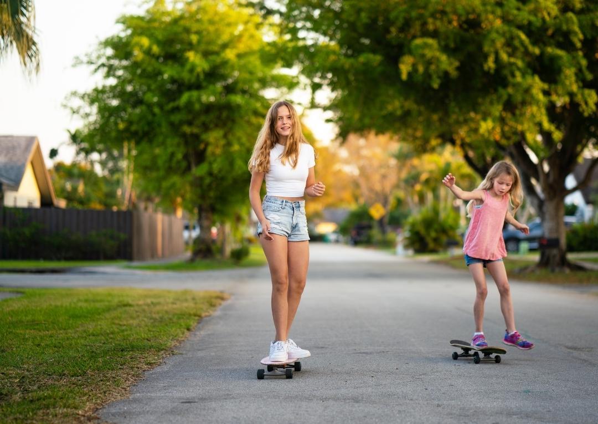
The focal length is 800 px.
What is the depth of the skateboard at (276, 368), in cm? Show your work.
Edge pixels: (257, 369), (301, 368)
Physical size ~ 35.2 cm
Apparent size = sqrt((301 - 257)**2 + (369 - 368)**2) = 44 px
Distance = focal length * physical size / apparent size = 800 * 35.2 / 44 = 640.0 cm
